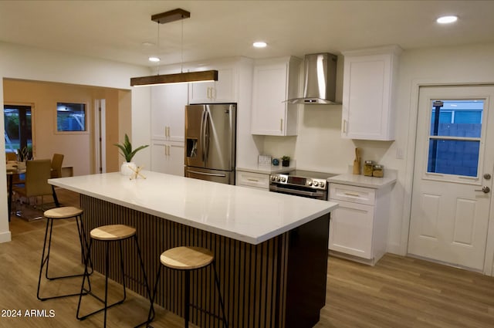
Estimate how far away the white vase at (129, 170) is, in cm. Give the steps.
Edges: (120, 169), (136, 169)
Real span ~ 16.7 cm
Span in the image = 136 - 120 = 16 px
Focal length ~ 360 px
Depth = focal length * real span / span in the image = 360 * 16.7 / 16 = 375.8 cm
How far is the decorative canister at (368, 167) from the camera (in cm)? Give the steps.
Edges: (369, 160), (367, 176)
Real span ~ 19.0 cm
Span in the image = sqrt((369 - 367)**2 + (176 - 160)**2) = 16 px
Depth = focal length * real span / span in the image = 360 * 19.0 / 16 = 427.5 cm
